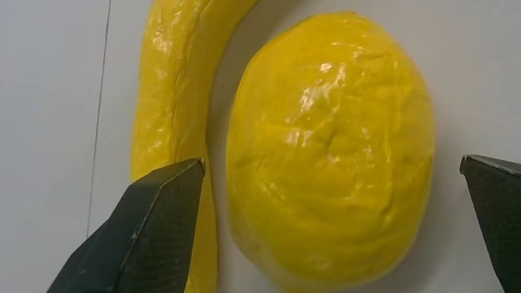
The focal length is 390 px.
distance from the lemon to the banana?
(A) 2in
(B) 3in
B
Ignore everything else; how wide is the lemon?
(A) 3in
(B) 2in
B
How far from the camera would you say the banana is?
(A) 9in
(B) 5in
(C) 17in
B
